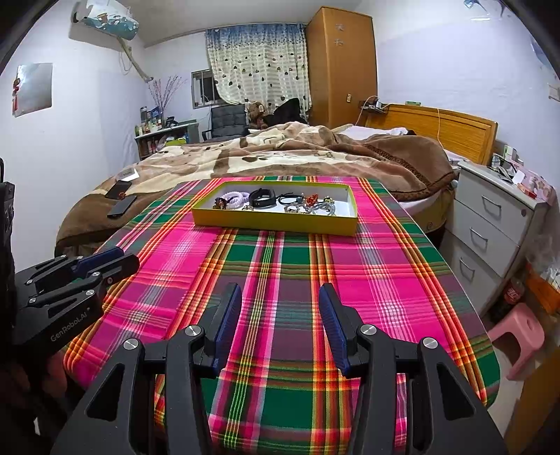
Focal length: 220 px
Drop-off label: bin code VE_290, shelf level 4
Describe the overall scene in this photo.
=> A bedroom is seen from behind dark gripper fingers, with a table covered by a bright plaid cloth in front. A shallow tray of small items sits on the table, and behind it are a bed with brown and beige blankets, a tall wooden cabinet and a curtained window.
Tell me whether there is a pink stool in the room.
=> Yes, on the right side.
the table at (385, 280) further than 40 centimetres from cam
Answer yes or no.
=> No.
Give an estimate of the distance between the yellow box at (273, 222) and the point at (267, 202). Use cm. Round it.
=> 9 centimetres.
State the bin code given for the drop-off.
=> VE_290
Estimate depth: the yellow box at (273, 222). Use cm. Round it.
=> 34 centimetres.
